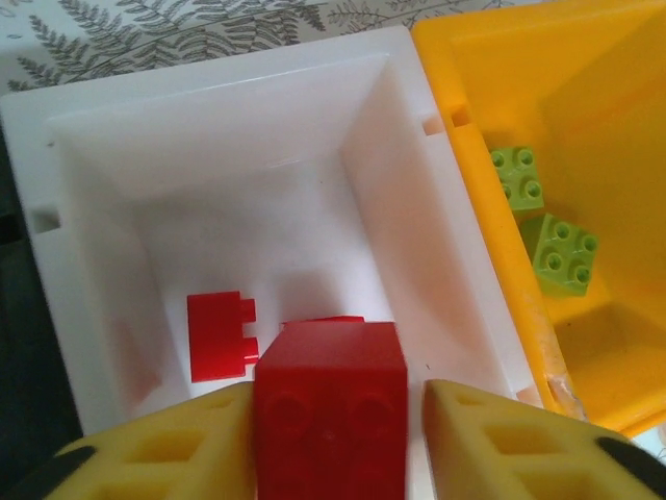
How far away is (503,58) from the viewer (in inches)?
5.97

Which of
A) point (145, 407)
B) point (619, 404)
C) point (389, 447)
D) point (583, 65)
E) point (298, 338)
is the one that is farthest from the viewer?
point (583, 65)

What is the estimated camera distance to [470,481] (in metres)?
0.07

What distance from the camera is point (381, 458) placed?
0.241ft

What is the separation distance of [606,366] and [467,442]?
0.18m

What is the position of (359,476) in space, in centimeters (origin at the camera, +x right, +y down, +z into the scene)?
(0.4, 4.2, 7.5)

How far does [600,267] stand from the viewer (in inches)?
8.63

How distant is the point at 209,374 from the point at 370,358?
88mm

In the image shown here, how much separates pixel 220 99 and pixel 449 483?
11.4cm

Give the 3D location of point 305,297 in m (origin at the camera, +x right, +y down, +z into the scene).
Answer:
(-0.014, 0.022, 0.188)

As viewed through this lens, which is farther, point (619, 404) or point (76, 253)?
point (619, 404)

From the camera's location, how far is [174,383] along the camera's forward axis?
0.15 metres

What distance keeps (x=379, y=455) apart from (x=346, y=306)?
118 millimetres

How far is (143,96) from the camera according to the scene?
11.1 centimetres

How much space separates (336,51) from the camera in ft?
0.41

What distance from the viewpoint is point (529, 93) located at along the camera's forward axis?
0.664 ft

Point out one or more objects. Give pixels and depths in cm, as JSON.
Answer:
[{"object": "gripped red brick", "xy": [331, 411], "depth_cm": 7.4}]

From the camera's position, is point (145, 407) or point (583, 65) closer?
point (145, 407)
